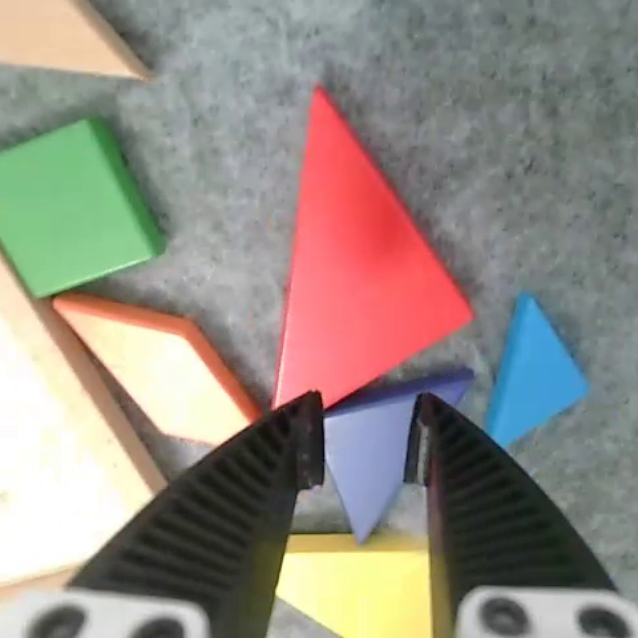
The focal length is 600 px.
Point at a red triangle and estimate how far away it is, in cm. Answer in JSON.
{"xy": [372, 295], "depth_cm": 16.0}
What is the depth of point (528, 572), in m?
0.083
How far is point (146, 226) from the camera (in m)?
0.152
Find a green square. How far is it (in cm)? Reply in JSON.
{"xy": [59, 198], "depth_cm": 14.8}
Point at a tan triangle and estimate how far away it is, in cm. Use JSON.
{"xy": [49, 33], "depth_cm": 13.4}
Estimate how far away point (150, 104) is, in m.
0.144
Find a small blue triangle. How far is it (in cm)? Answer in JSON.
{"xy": [366, 428], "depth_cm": 17.7}
